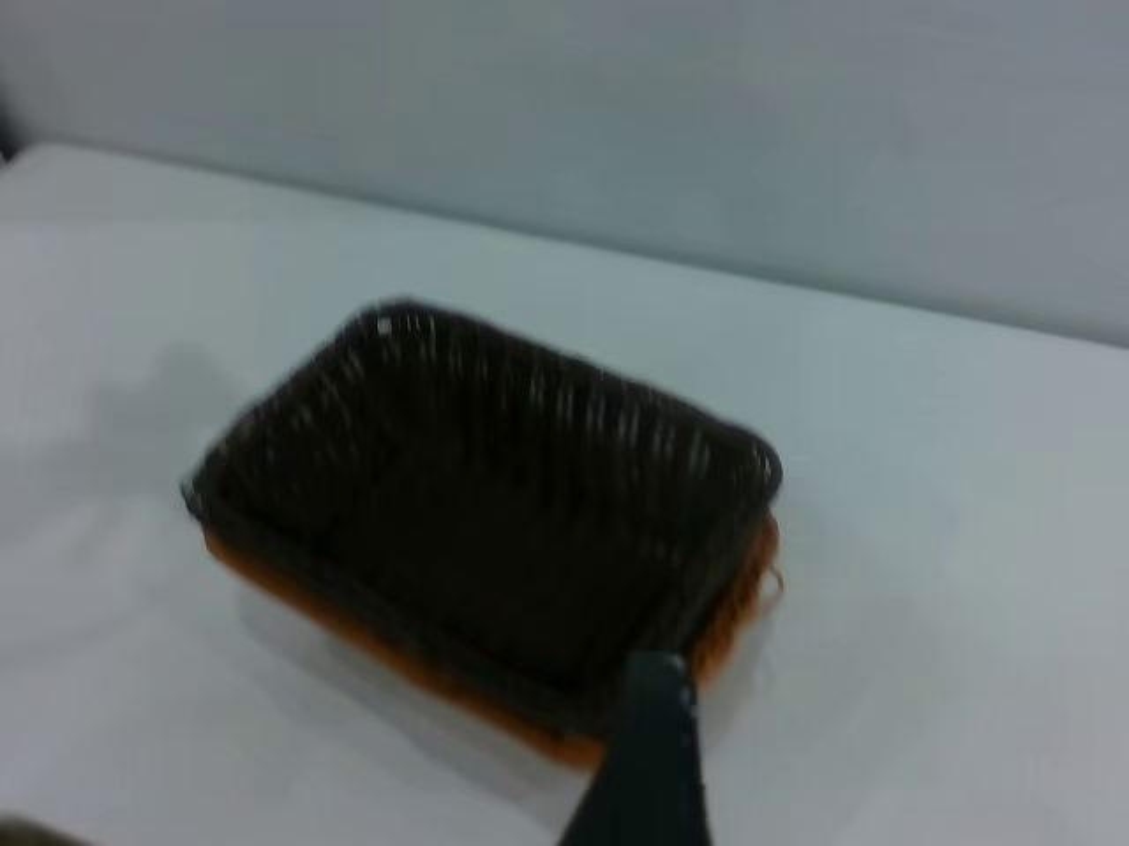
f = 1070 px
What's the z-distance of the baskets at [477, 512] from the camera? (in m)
0.702m.
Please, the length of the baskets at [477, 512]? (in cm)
28.9cm.
